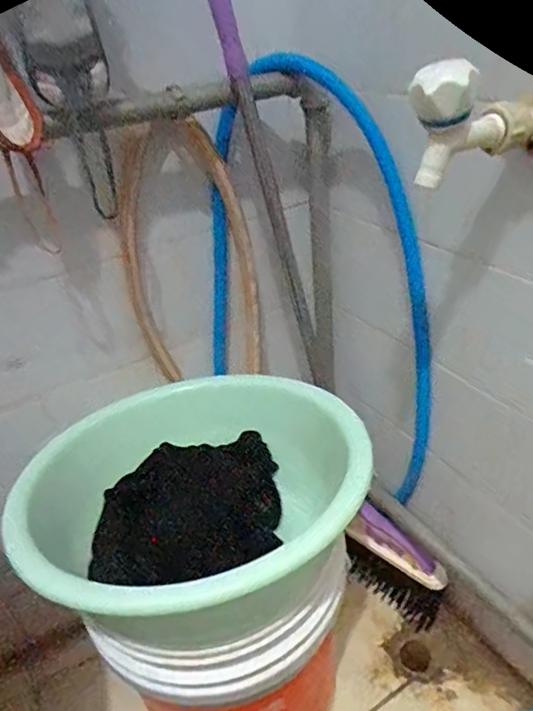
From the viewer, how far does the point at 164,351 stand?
2.522 ft

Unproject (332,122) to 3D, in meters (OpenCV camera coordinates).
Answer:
(0.081, -0.282, 0.658)

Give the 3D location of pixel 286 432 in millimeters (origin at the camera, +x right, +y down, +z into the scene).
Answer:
(27, 101, 712)

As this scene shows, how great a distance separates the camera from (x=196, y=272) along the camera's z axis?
0.739 metres

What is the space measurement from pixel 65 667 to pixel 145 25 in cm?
88.6

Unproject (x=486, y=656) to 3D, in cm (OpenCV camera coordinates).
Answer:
(32.6, 44.6, 80.3)

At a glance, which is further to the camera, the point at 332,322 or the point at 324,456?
the point at 332,322

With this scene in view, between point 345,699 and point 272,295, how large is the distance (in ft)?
1.937

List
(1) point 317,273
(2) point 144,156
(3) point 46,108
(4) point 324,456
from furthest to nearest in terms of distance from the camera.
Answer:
(1) point 317,273, (4) point 324,456, (2) point 144,156, (3) point 46,108

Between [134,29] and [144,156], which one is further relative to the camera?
[144,156]

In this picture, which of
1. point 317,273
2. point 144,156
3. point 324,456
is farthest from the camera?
point 317,273

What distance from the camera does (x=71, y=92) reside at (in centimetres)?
45.9

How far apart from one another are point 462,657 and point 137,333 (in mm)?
674

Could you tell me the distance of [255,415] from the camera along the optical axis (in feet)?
2.333

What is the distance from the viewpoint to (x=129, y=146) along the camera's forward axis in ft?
1.826

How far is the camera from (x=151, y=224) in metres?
0.647

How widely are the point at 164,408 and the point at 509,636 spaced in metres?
0.610

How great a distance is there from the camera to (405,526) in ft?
2.807

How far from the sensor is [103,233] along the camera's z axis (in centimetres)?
60.7

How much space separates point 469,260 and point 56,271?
17.78 inches

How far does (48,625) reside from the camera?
0.817m

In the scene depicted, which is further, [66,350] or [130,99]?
[66,350]

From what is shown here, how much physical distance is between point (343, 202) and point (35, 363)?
447 mm
